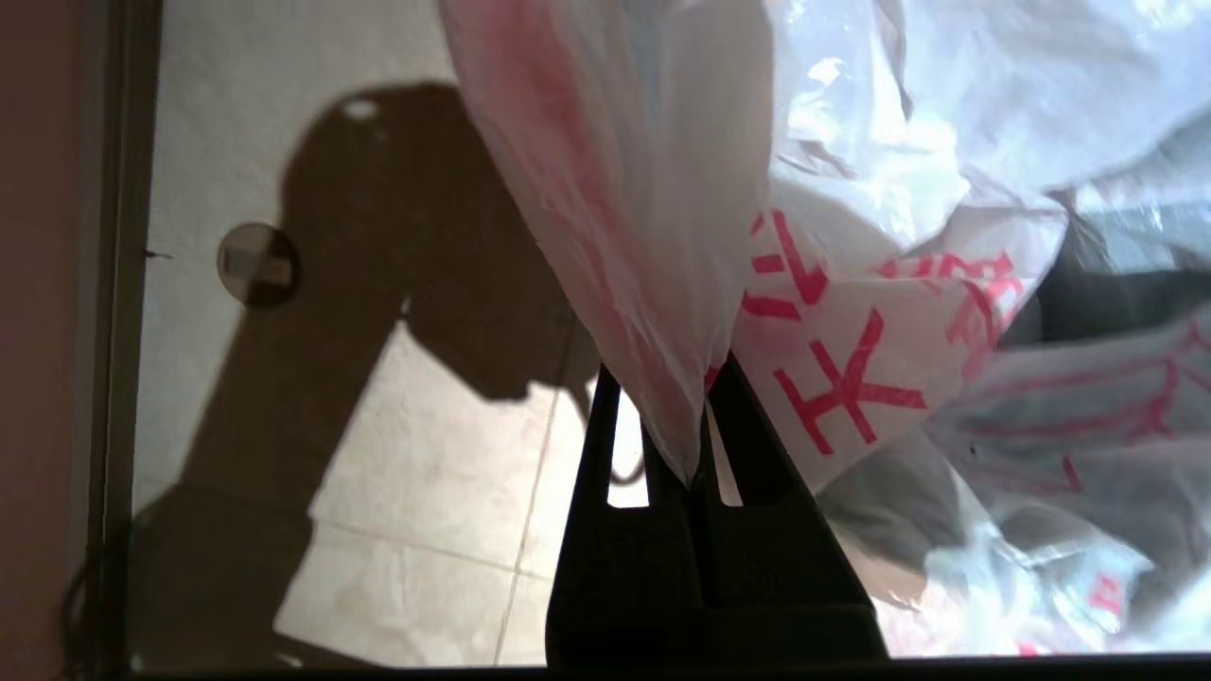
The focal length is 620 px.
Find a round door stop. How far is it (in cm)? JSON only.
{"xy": [258, 256], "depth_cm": 44.2}
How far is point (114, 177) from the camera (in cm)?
42.4
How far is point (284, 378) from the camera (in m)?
0.458
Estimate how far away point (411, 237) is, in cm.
42.9
